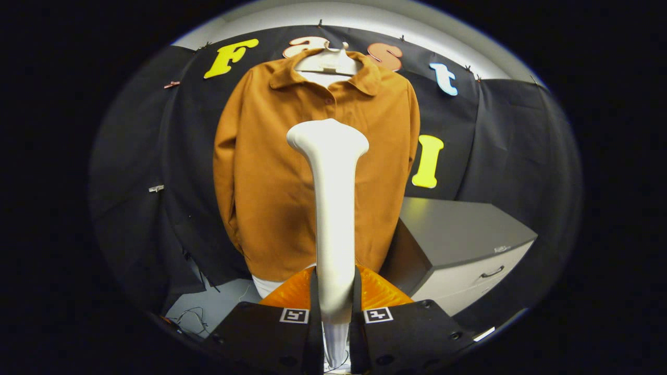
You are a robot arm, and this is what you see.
**Question:** Is it more than 21 inches from the camera to the grey cabinet at (459, 234)?
**Answer:** No.

**Question:** Check if the orange-brown shirt at (260, 182) is closer to camera than pixel (328, 159).
**Answer:** No.

**Question:** I need to know: is the white garment steamer at (333, 209) nearer the camera than pixel (435, 94) is?
**Answer:** Yes.

